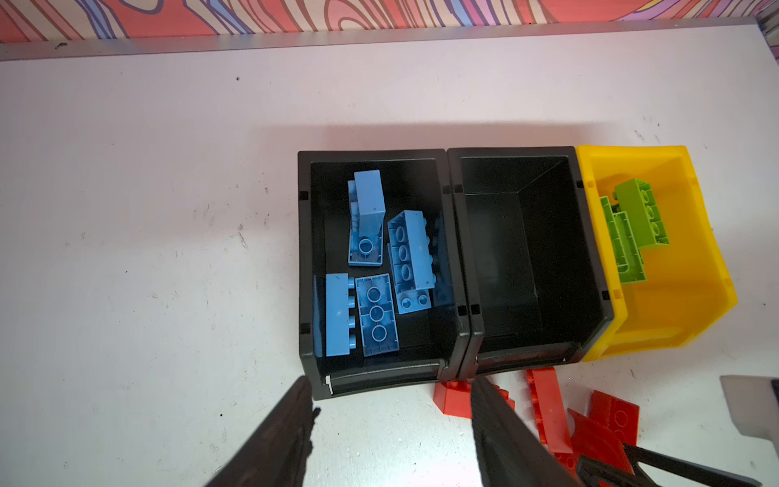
**Question:** How much reach is still needed along the approach axis to get level with the yellow bin at (683, 253)?
(A) 56.0 centimetres
(B) 31.6 centimetres
(C) 17.8 centimetres
(D) 10.0 centimetres
**Answer:** C

**Question:** How much left-right adjustment before the fingers are lined up with the yellow bin at (683, 253)?
(A) 29.7 centimetres to the right
(B) 29.7 centimetres to the left
**Answer:** A

